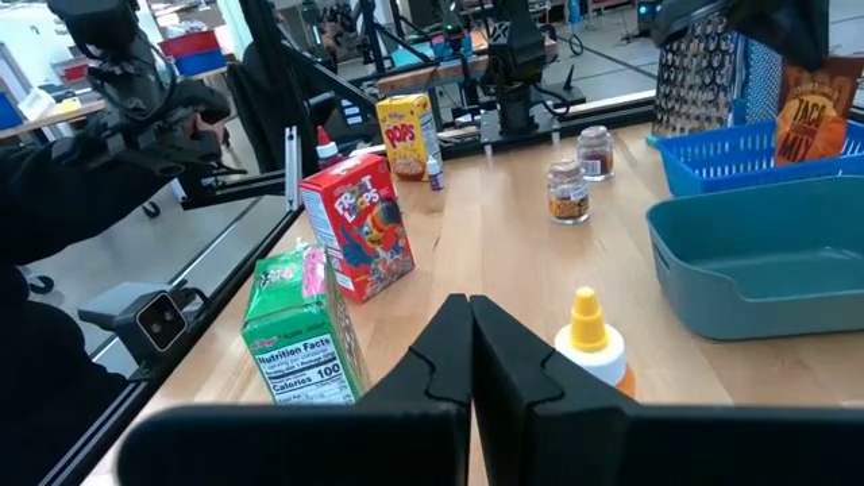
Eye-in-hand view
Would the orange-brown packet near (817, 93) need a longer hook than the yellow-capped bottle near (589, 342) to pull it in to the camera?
yes
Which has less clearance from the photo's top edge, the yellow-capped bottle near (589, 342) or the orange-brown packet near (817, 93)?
the orange-brown packet
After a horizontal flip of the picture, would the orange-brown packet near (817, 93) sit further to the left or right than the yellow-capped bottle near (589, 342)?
left
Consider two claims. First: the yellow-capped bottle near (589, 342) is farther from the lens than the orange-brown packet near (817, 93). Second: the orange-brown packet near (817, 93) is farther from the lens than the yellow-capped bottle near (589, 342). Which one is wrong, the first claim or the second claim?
the first claim
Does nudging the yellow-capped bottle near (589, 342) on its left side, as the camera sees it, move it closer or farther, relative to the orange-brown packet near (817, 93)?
closer
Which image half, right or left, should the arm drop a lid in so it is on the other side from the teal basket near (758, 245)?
left
